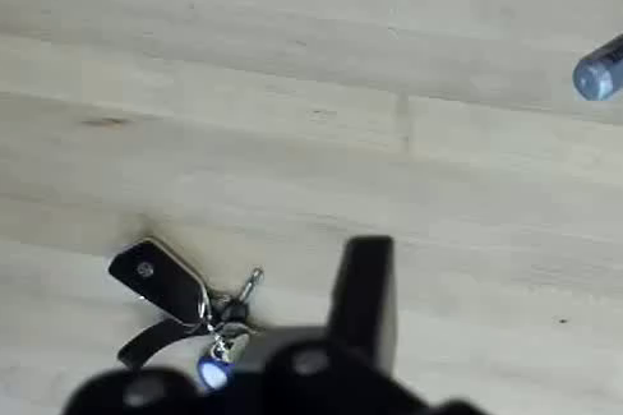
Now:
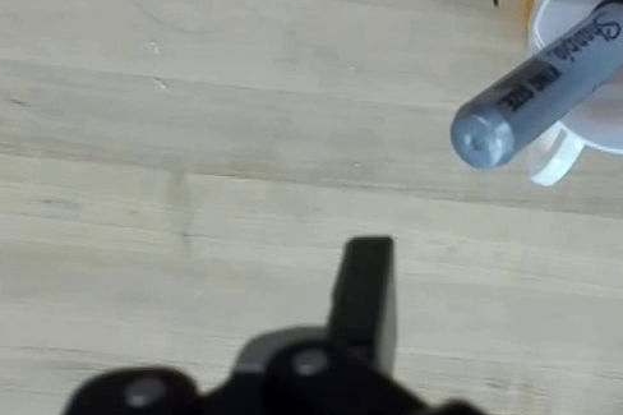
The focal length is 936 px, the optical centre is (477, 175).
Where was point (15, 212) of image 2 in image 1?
[295, 118]
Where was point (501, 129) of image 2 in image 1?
[604, 76]
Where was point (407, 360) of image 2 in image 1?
[563, 241]
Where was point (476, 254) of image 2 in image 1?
[616, 164]
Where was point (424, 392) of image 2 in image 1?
[576, 266]
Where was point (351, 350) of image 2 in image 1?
on the gripper
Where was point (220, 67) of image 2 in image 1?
[433, 20]
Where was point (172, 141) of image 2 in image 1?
[400, 72]
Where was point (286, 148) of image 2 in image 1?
[478, 80]
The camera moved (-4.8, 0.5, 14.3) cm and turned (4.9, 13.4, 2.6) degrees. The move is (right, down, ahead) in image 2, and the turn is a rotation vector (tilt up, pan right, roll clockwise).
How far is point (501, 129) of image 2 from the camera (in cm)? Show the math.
Match in image 1: (604, 76)
Lens distortion: small
Without the rotation = (604, 76) rotated by (-4.9, -13.4, -2.6) degrees = (381, 156)
Parallax in x = 381 - 501 = -120 px
Pixels from centre = 381 - 477 = -96 px
Depth = (focal length * move right - pixels from centre * move ahead) / parallax = (936 * (-4.8) - (-96) * 14.3) / (-120) = (-4492.8 - (-1372.8)) / (-120) = -3120 / (-120) = 26.0 cm
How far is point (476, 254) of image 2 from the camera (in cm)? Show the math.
Match in image 1: (616, 164)
Lens distortion: small
Without the rotation = (616, 164) rotated by (-4.9, -13.4, -2.6) degrees = (397, 243)
Parallax in x = 397 - 476 = -79 px
Pixels from centre = 397 - 477 = -80 px
Depth = (focal length * move right - pixels from centre * move ahead) / parallax = (936 * (-4.8) - (-80) * 14.3) / (-79) = (-4492.8 - (-1144)) / (-79) = -3348.8 / (-79) = 42.4 cm
